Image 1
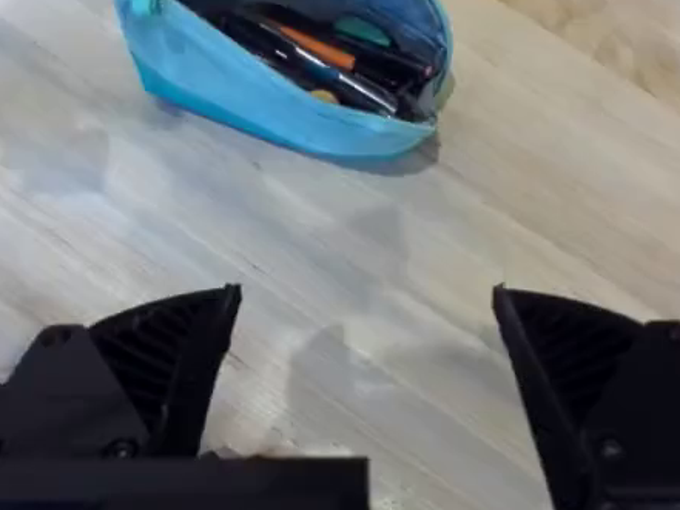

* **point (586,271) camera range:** 0.405 metres
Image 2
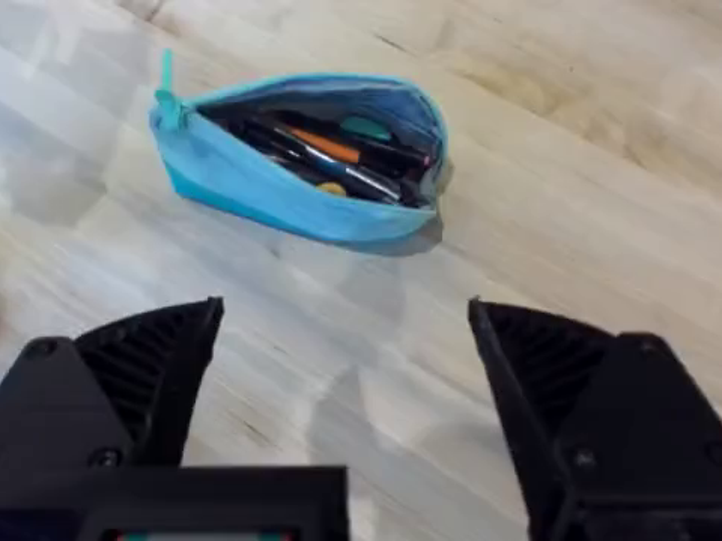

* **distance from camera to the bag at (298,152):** 0.425 metres
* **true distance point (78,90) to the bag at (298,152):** 0.238 metres
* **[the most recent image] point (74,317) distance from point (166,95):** 0.210 metres
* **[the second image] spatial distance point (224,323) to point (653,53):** 0.417 metres
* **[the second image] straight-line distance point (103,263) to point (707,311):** 0.480 metres
